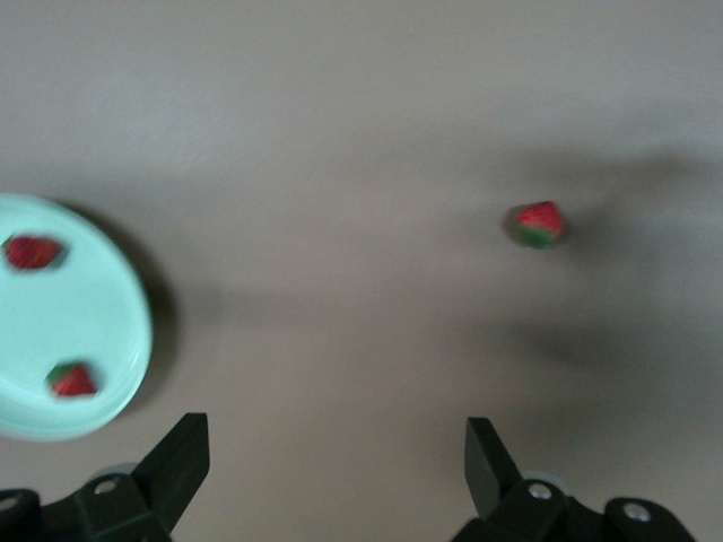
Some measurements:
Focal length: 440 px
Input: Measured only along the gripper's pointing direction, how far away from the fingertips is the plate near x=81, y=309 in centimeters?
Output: Around 19.8 centimeters.
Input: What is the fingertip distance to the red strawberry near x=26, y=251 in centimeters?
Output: Around 30.6 centimeters.
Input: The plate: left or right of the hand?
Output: Left.
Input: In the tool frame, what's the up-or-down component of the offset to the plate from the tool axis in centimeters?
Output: Up 1.7 centimeters.
